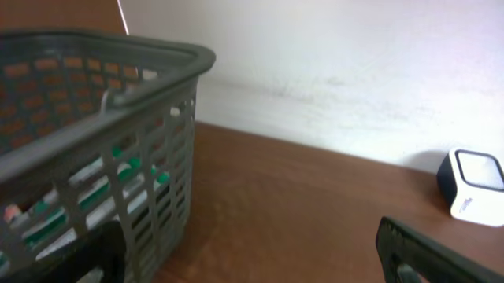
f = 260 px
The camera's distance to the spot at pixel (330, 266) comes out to 37.4 cm.
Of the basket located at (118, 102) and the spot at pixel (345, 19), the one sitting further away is the spot at pixel (345, 19).
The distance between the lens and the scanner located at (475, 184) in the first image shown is 44.8 cm.
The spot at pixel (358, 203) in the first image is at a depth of 48.9 cm.
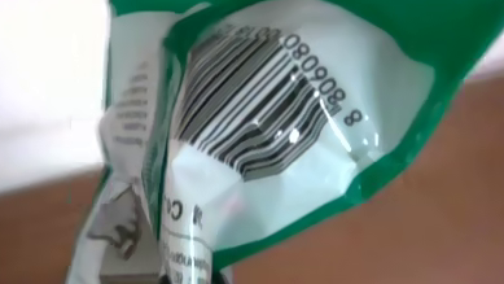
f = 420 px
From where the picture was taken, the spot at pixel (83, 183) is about 65.3 cm away.
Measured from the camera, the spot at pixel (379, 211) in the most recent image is 63.8 cm away.
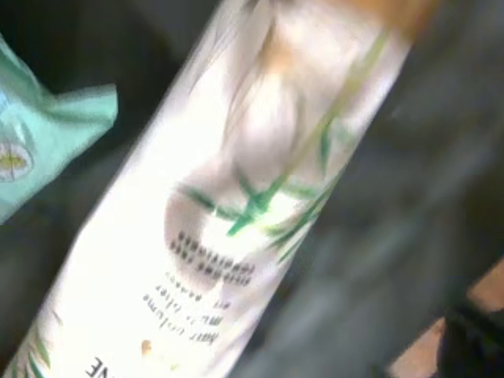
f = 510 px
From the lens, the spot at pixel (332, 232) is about 17.9 cm away.
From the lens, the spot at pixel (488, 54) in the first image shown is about 45.0 cm away.
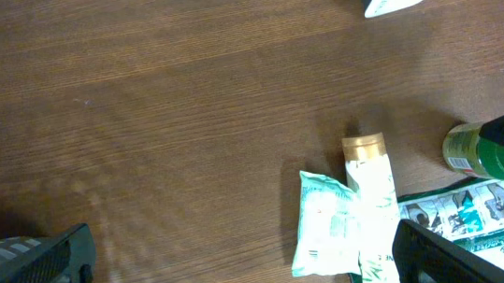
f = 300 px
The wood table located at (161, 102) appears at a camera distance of 39.1 cm.
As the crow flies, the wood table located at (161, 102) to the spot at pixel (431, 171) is 36.6 cm.
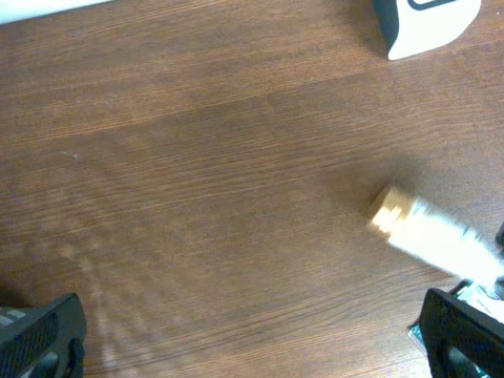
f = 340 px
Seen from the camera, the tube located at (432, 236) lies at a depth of 35.8 cm.
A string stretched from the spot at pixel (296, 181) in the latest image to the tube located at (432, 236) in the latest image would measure 15.7 cm.
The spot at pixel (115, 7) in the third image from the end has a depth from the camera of 14.8 cm.
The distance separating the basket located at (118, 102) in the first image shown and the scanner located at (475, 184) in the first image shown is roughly 56.7 cm.
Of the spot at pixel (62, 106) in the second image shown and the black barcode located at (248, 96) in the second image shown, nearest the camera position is the black barcode located at (248, 96) in the second image shown.
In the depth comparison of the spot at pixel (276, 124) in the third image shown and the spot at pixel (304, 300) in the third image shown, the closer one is the spot at pixel (276, 124) in the third image shown.
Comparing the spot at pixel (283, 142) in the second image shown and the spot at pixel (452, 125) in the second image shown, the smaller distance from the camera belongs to the spot at pixel (283, 142) in the second image shown.
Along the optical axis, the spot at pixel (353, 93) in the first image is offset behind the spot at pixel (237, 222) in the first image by 12.6 cm.
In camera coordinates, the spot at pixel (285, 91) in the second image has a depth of 9.0 cm.
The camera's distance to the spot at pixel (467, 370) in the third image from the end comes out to 9.1 cm.
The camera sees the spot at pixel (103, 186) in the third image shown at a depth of 16.2 cm.
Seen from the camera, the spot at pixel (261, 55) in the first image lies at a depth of 59.4 cm.
